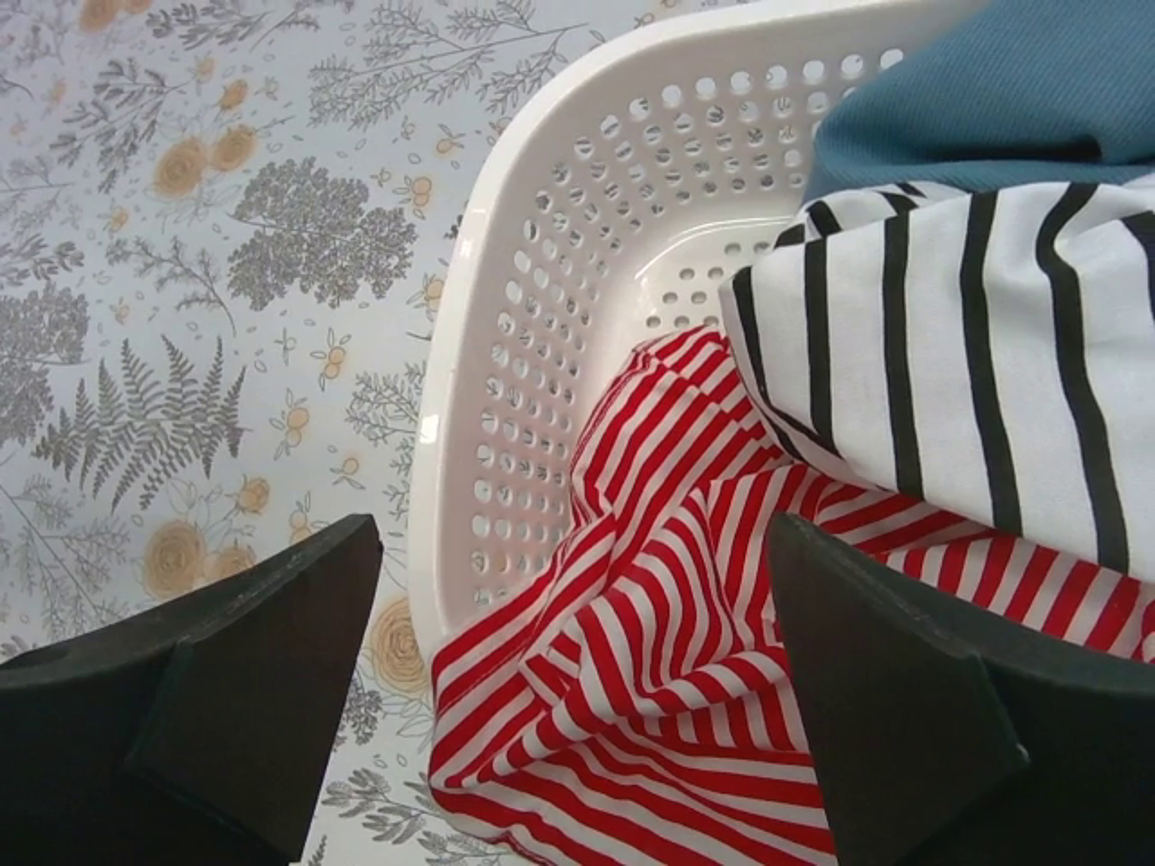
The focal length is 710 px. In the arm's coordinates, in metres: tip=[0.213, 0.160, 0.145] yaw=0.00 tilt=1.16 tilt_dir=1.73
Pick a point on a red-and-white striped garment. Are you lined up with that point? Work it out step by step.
Red-and-white striped garment: pixel (619, 726)
Spot straight below the gripper: (643, 558)
Offset right in the image ≈ -0.004 m
Offset up in the image ≈ -0.043 m
Image right, in the arm's axes = (cos(yaw), sin(yaw)) = (cos(0.00), sin(0.00)) = (1.000, 0.000)
Image up, in the arm's axes = (-sin(yaw), cos(yaw)) = (0.000, 1.000)
Move = offset right * image right + offset up * image up = -0.004 * (1.000, 0.000) + (-0.043) * (0.000, 1.000) = (-0.004, -0.043) m
New position = tip + move = (0.213, 0.160) + (-0.004, -0.043) = (0.209, 0.117) m
Length of the move = sqrt((-0.004)^2 + (-0.043)^2) = 0.043 m
Lined up (within 0.02 m)? 0.043 >= 0.02, so no
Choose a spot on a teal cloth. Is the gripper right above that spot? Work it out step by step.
Teal cloth: pixel (1036, 91)
Spot straight below the gripper: (643, 558)
Offset right in the image ≈ 0.112 m
Offset up in the image ≈ 0.118 m
Image right, in the arm's axes = (cos(yaw), sin(yaw)) = (cos(0.00), sin(0.00)) = (1.000, 0.000)
Image up, in the arm's axes = (-sin(yaw), cos(yaw)) = (0.000, 1.000)
Move = offset right * image right + offset up * image up = 0.112 * (1.000, 0.000) + 0.118 * (0.000, 1.000) = (0.112, 0.118) m
New position = tip + move = (0.213, 0.160) + (0.112, 0.118) = (0.325, 0.278) m
Length of the move = sqrt(0.112^2 + 0.118^2) = 0.163 m
Lined up (within 0.02 m)? 0.163 >= 0.02, so no
